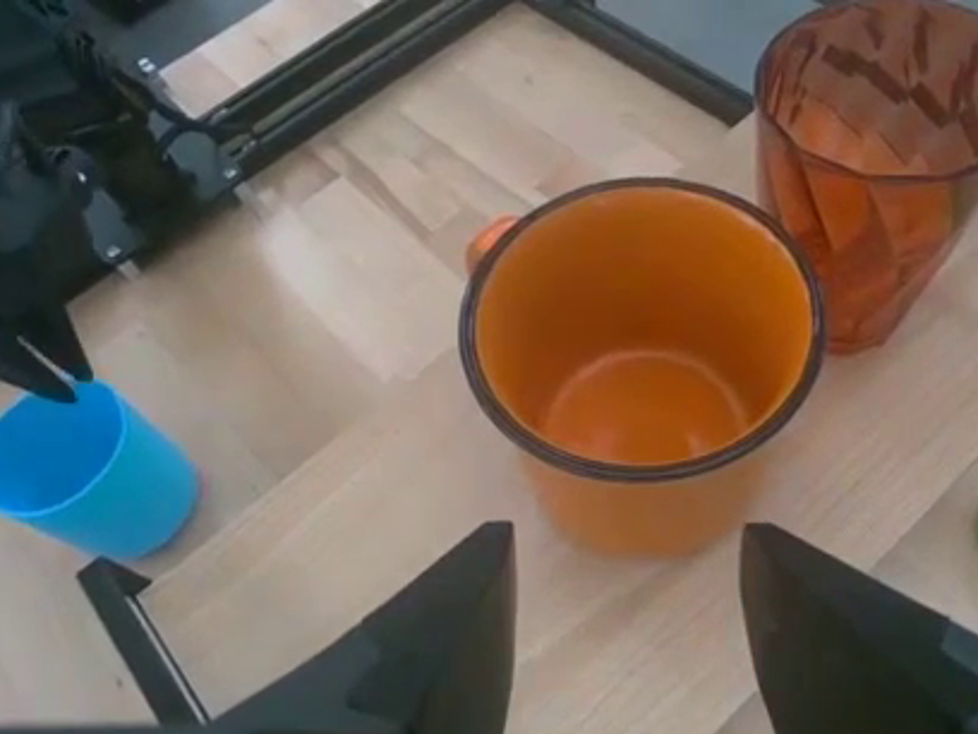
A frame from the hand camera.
Distance the end effector must still advance to draw level with the orange mug at [646, 308]? In inches, please. Roughly is fine. Leave out the unit. 8
gap between jaw tips and the blue mug at [89, 500]? In inches, please. Roughly is fine. Leave out the unit. 16
